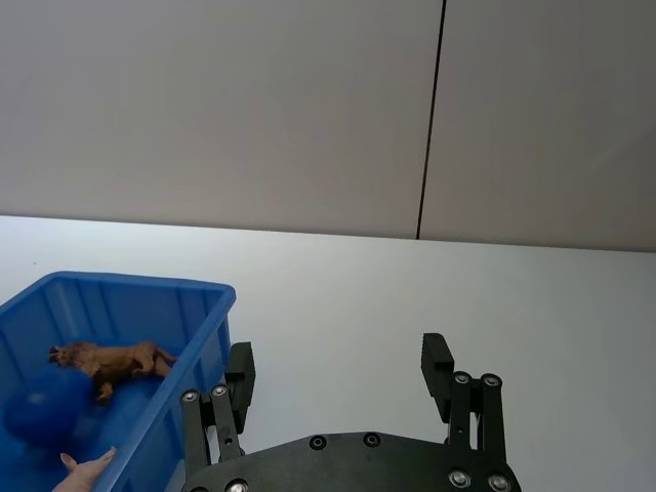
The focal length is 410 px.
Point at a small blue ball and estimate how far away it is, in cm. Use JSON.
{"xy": [42, 414], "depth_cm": 26.5}
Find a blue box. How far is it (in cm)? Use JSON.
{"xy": [69, 306], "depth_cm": 37.1}
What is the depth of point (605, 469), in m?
0.276
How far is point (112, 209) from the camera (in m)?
0.645
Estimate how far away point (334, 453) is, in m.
0.112
